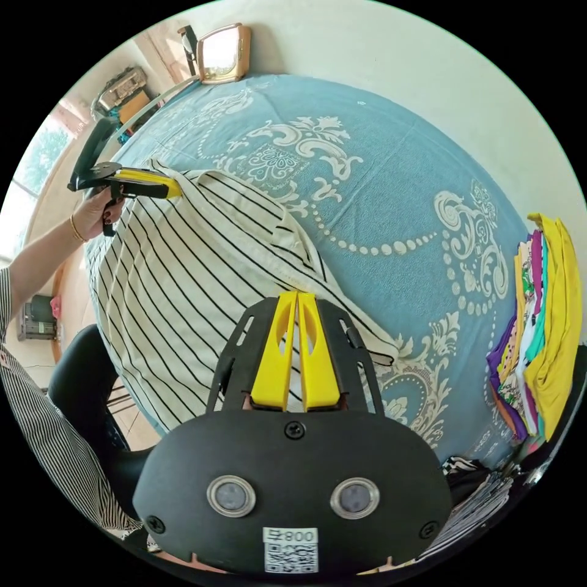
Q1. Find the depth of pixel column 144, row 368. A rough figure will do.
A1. 222mm.

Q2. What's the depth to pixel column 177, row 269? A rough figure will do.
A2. 241mm from the camera.

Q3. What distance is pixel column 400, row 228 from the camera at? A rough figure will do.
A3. About 232mm from the camera.

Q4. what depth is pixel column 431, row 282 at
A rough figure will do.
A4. The depth is 216mm.

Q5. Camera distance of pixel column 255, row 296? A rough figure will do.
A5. The depth is 223mm.

